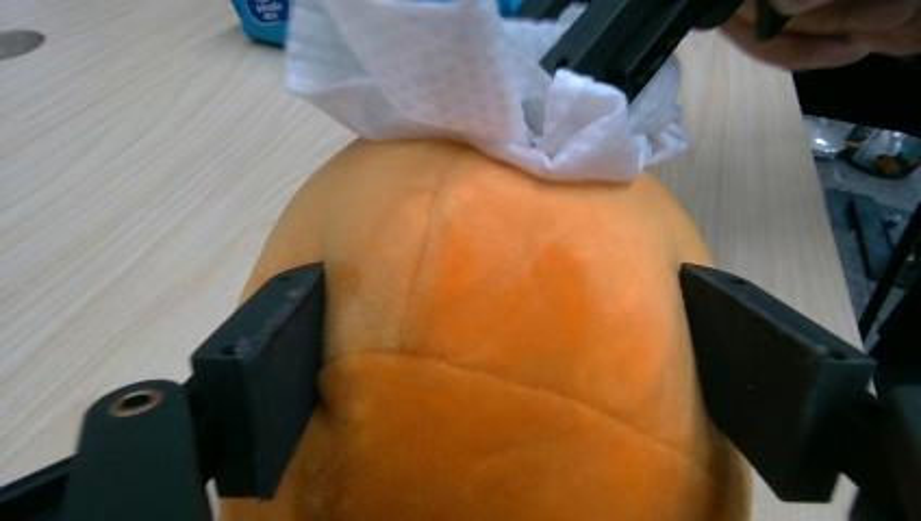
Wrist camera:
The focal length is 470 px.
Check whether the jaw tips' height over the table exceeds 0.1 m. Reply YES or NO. NO
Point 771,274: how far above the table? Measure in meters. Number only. 0.000
